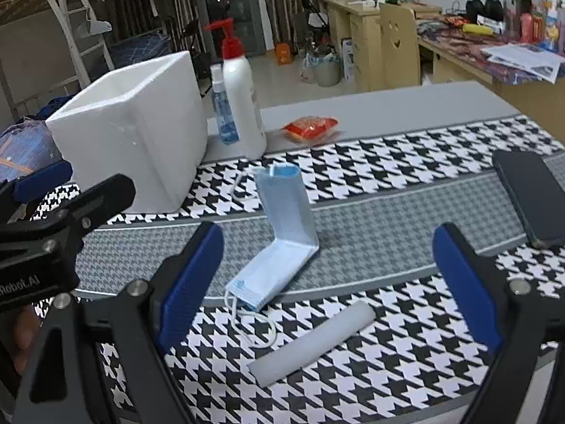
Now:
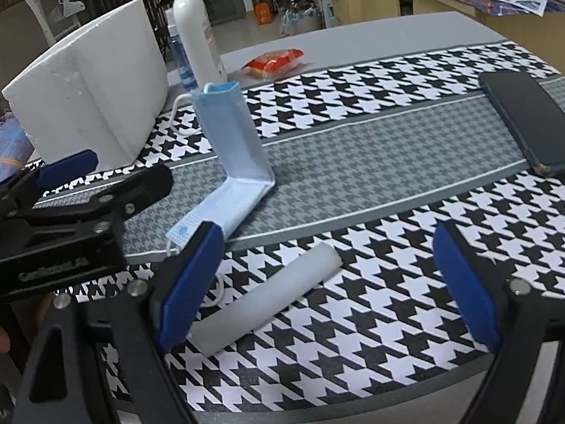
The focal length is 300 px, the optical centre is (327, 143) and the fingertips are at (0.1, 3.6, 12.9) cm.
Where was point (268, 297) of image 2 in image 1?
[314, 341]
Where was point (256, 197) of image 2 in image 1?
[303, 259]
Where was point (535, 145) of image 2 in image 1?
[534, 221]
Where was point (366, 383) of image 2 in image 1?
[391, 406]
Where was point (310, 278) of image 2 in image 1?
[349, 327]
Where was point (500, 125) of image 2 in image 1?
[507, 203]
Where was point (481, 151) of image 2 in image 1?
[489, 227]
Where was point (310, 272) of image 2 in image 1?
[349, 323]
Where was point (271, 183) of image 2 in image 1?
[315, 247]
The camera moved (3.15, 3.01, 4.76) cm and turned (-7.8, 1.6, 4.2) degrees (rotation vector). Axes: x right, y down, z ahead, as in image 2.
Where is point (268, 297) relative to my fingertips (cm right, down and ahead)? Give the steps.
Same point in image 1: (314, 341)
Lens distortion: too large to triangulate
Depth ≈ 15.9 cm
Right of the camera ≈ -3.5 cm
Down from the camera ≈ 9.1 cm
From the fingertips = (right, down, depth) - fingertips = (-3.5, 9.1, 15.9) - (0.1, 3.6, 12.9) = (-3.6, 5.5, 3.0) cm
Between the fingers? no
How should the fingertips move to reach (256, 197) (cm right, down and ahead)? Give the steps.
Same point in image 1: (303, 259)
Lens distortion: small
With the camera's turn undone = (303, 259) rotated by (7.8, -1.6, -4.2) degrees = (302, 216)
Parallax in x = 302 - 256 = 46 px
Pixels from centre = 302 - 327 = -25 px
Depth = (focal length · move right - pixels from centre · move ahead) / parallax = (300 · 3.15 - (-25) · 4.76) / 46 = (945 - (-119)) / 46 = 1064 / 46 = 23.1 cm
Right of the camera ≈ -5.6 cm
Down from the camera ≈ 4.3 cm
From the fingertips = (right, down, depth) - fingertips = (-5.6, 4.3, 23.1) - (0.1, 3.6, 12.9) = (-5.7, 0.7, 10.2) cm
Between the fingers? no
